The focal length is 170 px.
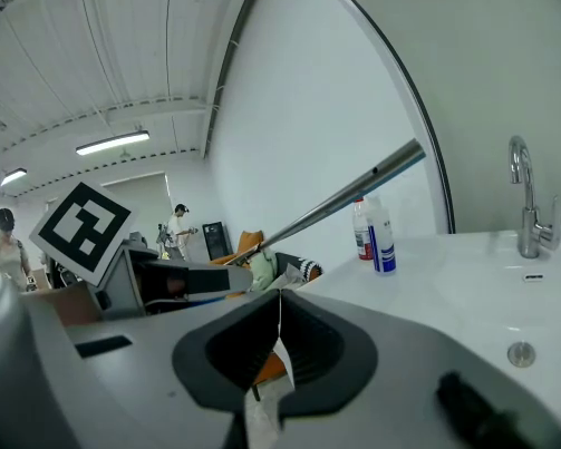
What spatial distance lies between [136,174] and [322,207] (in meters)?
4.696

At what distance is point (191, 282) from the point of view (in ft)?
0.436

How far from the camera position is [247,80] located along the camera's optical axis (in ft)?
3.846

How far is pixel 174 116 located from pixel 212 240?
240.8 centimetres

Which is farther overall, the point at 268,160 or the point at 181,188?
the point at 181,188

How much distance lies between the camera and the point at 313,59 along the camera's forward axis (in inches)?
22.30

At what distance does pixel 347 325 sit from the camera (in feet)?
0.216

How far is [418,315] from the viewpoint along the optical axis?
222 mm

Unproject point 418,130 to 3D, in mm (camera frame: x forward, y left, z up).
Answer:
(401, -448, 291)

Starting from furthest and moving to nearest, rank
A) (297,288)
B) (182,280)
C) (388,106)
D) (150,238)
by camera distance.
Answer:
1. (150,238)
2. (297,288)
3. (388,106)
4. (182,280)

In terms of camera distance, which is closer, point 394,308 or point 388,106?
point 394,308

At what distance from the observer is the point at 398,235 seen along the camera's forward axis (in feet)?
1.684

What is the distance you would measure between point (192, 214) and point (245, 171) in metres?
2.575

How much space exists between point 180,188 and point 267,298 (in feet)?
13.942

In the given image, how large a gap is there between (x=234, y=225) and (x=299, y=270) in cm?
195.5

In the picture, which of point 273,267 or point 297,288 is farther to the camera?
point 273,267

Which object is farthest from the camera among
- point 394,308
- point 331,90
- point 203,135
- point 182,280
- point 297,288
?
point 203,135

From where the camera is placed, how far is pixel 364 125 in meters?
0.507

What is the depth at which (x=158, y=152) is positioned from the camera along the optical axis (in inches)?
125.34

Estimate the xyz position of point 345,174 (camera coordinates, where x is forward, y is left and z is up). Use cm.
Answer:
(65.6, -27.1, 20.6)

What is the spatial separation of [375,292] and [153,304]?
402 millimetres

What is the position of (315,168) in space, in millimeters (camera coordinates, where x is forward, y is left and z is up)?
(805, -174, 278)

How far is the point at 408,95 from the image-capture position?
419 mm
